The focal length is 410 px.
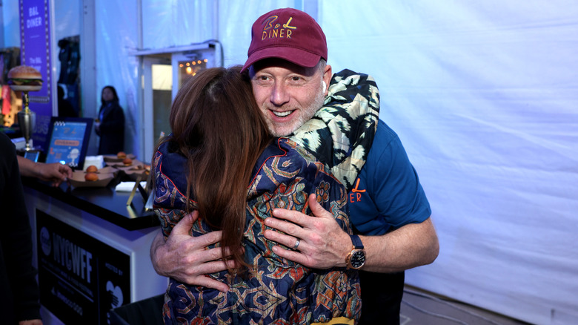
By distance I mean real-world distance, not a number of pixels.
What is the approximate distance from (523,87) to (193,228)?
2515mm

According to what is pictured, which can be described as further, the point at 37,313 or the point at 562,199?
the point at 562,199

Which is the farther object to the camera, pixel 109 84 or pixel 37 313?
pixel 109 84

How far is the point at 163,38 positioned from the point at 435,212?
15.9ft

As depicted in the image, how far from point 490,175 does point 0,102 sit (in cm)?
698

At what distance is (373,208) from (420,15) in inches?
85.6

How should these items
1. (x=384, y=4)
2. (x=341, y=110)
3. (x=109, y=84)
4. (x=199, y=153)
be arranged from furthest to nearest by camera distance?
(x=109, y=84)
(x=384, y=4)
(x=341, y=110)
(x=199, y=153)

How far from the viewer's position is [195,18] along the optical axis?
18.5 ft

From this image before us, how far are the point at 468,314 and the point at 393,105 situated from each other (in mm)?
1718

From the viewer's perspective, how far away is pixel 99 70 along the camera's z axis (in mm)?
7680

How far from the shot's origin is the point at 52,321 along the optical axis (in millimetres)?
2596

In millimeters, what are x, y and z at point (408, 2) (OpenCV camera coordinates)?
(914, -1220, 3127)

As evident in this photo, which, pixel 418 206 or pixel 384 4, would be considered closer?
pixel 418 206

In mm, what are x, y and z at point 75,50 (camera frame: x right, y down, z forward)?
(-4135, -2157, 7918)

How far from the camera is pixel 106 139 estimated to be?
6676mm

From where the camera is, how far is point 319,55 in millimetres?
1362

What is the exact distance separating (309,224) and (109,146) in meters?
6.31

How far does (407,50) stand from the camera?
10.5 ft

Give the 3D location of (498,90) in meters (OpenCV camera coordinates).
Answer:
(1.45, -0.50, 2.83)

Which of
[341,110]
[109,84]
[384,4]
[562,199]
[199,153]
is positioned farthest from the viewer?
[109,84]

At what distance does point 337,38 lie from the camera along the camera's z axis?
3.55 metres

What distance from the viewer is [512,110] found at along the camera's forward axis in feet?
9.18

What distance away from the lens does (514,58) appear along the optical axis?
274cm
